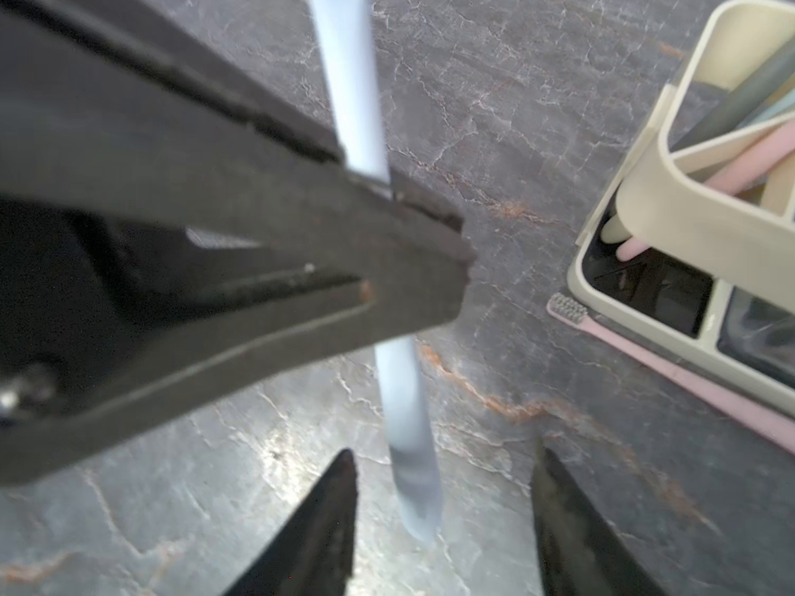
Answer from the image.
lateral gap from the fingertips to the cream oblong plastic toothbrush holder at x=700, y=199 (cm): right by 7.4
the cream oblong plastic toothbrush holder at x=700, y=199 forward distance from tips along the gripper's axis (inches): 1.5
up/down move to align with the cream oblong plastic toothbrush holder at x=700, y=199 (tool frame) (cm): up by 5.9
